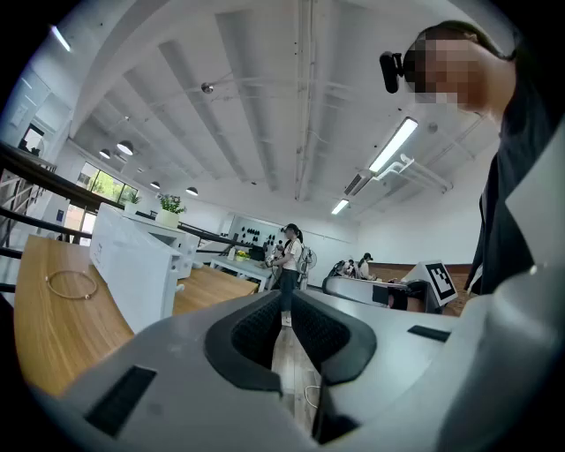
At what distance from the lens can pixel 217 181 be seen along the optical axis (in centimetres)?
559.1

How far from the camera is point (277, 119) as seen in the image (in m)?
2.37

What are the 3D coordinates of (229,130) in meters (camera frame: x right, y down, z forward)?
(-1.409, -2.433, 2.834)

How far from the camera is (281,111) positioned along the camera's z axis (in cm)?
214.5

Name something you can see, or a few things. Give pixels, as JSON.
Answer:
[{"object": "microwave door", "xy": [132, 270]}]

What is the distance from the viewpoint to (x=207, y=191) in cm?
551.8

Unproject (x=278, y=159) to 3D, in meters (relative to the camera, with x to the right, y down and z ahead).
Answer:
(-0.173, -1.959, 3.705)

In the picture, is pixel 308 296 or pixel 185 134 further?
pixel 185 134

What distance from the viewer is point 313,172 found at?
3.78 meters

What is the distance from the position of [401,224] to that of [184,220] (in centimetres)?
824.2

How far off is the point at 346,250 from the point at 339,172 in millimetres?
3380

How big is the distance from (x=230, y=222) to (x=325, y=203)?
164.05 inches

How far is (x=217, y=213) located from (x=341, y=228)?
544.4cm

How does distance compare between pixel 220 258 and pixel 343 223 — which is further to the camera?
pixel 343 223

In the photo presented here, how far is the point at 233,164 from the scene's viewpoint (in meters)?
4.21

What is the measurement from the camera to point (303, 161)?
322.3cm

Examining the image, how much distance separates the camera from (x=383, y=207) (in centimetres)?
382.8

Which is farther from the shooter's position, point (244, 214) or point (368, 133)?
point (244, 214)
